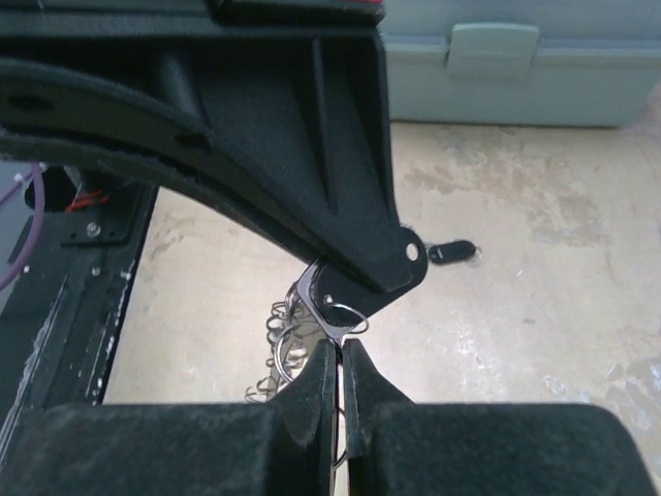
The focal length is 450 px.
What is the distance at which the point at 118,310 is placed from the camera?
423 millimetres

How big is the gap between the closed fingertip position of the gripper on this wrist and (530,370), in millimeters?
284

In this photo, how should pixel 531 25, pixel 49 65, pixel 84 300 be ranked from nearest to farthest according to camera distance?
pixel 49 65 < pixel 84 300 < pixel 531 25

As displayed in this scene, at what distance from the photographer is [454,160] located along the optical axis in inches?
21.03

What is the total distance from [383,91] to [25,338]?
41.3 cm

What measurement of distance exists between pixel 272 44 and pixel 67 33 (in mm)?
46

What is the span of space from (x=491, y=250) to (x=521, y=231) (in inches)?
1.69

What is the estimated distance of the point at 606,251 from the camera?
17.29 inches

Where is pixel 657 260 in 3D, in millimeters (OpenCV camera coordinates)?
(324, 13, 429)

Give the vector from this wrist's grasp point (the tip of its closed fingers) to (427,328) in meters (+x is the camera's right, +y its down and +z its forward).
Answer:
(0.083, 0.043, 0.250)

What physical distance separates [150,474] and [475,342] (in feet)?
1.269

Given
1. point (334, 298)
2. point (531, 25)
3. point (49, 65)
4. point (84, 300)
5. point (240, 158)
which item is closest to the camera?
point (49, 65)

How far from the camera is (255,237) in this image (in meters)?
0.473

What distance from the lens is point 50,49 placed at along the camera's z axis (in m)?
0.089

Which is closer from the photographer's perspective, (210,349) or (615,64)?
(210,349)

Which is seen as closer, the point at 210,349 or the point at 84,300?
the point at 210,349

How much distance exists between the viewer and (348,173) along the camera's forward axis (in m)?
0.138

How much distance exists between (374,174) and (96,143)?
78mm

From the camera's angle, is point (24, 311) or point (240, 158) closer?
point (240, 158)

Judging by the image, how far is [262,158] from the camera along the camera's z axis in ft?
0.402

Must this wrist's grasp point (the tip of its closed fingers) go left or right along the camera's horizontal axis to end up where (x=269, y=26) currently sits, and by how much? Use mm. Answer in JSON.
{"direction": "left", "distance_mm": 18}

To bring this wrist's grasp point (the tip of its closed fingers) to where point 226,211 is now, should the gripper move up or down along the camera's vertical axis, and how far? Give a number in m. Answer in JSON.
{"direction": "up", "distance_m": 0.039}

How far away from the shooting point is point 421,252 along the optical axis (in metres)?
0.157

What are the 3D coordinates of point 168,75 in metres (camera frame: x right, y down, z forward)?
(-0.037, -0.039, 0.104)

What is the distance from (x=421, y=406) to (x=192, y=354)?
0.390m

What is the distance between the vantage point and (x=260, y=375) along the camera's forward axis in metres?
0.378

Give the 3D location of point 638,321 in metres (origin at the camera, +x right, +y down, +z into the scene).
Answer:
(0.277, 0.066, 0.389)
